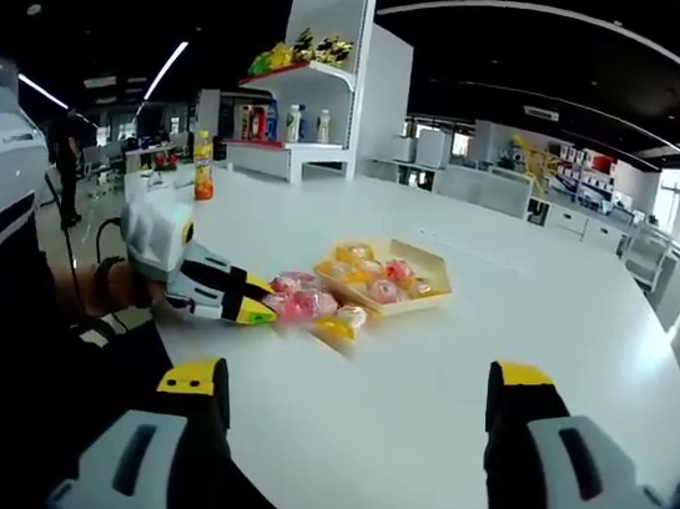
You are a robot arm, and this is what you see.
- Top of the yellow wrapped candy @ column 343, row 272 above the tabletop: 1.7 inches
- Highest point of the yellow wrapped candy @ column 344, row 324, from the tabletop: 1.0 inches
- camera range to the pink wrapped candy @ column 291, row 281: 13.6 inches
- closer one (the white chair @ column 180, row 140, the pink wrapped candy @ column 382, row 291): The pink wrapped candy
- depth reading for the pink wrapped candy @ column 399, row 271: 14.9 inches
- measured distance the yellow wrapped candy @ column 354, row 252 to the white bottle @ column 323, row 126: 38.1 inches
